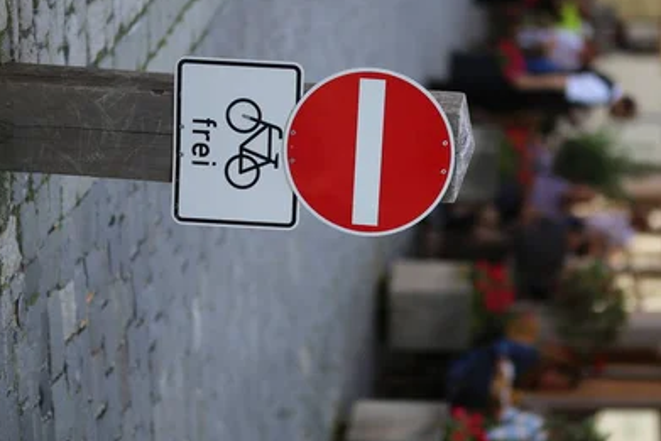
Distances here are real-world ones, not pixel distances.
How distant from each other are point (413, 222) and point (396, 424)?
5.35m

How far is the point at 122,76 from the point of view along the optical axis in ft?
14.0

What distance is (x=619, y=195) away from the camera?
47.9 feet

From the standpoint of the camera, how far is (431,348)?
11.0 m

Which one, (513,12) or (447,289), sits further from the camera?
(513,12)

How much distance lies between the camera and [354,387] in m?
10.2

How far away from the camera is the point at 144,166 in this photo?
4.26 metres

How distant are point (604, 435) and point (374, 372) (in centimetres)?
215

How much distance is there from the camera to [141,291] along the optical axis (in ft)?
19.5

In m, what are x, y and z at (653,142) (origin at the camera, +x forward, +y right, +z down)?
(21.14, 3.95, -0.95)

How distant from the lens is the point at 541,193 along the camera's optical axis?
46.5ft

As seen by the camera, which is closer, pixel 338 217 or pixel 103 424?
pixel 338 217

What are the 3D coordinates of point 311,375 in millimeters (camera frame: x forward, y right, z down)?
(8854, -94, 790)

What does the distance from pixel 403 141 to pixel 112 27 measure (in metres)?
1.84

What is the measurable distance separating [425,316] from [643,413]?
501 cm

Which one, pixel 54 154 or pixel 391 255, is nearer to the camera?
pixel 54 154

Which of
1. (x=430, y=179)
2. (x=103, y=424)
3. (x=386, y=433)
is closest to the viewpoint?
(x=430, y=179)

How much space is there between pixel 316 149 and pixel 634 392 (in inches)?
373

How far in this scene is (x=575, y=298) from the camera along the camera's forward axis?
12294mm

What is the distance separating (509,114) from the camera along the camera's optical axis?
14476 millimetres

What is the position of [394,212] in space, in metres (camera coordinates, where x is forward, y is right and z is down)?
(4.07, 0.15, -0.02)

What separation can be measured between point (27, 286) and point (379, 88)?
1.36 m

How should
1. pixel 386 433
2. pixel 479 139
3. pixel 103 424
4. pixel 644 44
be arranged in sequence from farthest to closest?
pixel 644 44 → pixel 479 139 → pixel 386 433 → pixel 103 424
